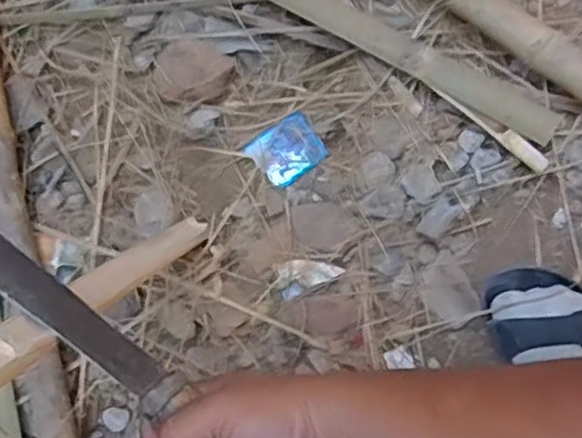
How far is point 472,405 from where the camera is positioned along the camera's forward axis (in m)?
0.320

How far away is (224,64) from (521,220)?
356mm

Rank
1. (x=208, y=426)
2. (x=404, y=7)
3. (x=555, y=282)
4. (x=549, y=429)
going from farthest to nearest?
(x=404, y=7) > (x=555, y=282) > (x=208, y=426) > (x=549, y=429)

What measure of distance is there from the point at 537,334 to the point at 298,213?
267mm

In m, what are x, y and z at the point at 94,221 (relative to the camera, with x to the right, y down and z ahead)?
(-0.203, 0.003, 0.716)

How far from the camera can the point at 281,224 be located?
2.371 feet

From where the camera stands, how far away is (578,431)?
282 millimetres

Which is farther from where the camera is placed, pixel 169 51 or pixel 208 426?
pixel 169 51

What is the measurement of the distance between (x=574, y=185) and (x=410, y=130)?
178mm

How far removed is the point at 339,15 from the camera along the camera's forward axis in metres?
0.715

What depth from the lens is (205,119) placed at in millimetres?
759

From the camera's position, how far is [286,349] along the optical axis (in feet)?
2.277

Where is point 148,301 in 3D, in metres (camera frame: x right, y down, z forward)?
(-0.140, 0.081, 0.680)

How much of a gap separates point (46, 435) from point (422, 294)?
1.279 feet

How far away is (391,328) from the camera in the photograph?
699 millimetres

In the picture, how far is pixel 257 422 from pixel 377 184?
0.396 meters

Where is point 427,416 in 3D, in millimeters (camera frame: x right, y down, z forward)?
(67, 96, 337)

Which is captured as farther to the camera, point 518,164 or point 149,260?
point 518,164

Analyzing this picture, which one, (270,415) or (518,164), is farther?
(518,164)

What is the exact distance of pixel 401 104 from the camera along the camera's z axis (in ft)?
2.453

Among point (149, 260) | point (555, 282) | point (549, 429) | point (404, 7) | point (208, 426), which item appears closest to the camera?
point (549, 429)

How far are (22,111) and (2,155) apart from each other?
79mm

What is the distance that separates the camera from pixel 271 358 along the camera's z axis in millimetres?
696
